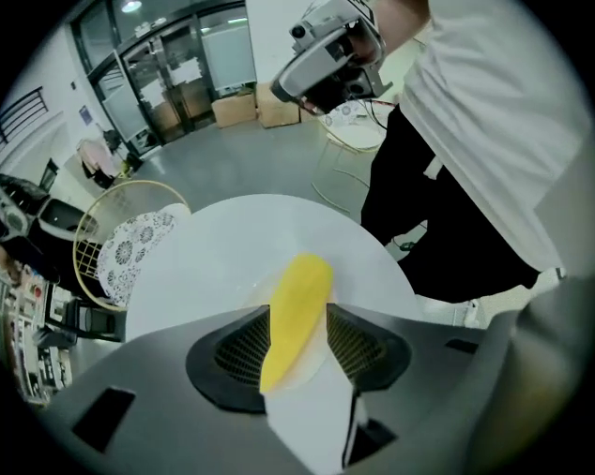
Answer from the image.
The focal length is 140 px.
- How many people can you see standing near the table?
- I can see one person standing near the table.
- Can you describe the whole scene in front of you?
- I'm looking over a round white table in an indoor space with a grey floor, with a long yellow object between my gripper's fingers. A person in a white top stands on the right holding a grey device, and a chair with a patterned cushion is on the left. Glass doors and cardboard boxes are in the background.
- What depth does the camera see pixel (x=341, y=264) at? Roughly is fine.
- around 194 millimetres
- Estimate how far from the lens pixel (x=216, y=173) is. Roughly is fine.
- around 1475 millimetres
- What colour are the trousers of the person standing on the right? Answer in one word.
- Black
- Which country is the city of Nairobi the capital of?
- Nairobi is the capital of Kenya.
- Camera distance of pixel (x=216, y=151)? Roughly is fine.
- around 1730 millimetres
